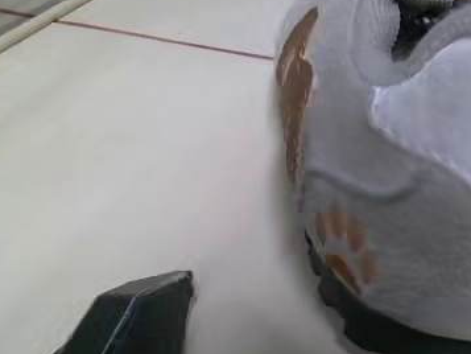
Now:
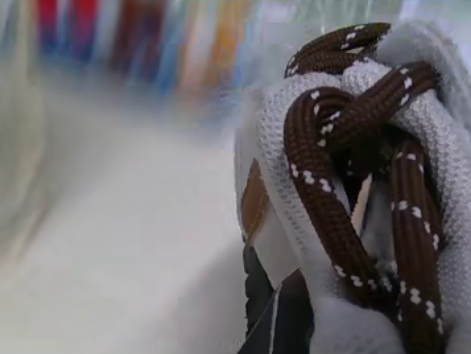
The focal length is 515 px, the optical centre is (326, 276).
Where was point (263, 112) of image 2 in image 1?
moved
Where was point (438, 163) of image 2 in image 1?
moved
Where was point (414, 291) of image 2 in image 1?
moved
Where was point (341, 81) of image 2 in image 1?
moved
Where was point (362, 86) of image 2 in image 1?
moved
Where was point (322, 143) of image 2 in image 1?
moved
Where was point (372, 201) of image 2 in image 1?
moved
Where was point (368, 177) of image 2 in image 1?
moved
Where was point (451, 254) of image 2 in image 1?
moved
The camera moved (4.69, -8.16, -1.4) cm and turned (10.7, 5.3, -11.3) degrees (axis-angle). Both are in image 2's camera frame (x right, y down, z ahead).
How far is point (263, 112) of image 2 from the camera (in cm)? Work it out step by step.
In image 1: it moved, so can't triangulate
Depth by eye: about 7.2 cm
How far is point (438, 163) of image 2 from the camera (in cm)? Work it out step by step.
In image 1: it moved, so can't triangulate
Depth by eye: about 6.9 cm
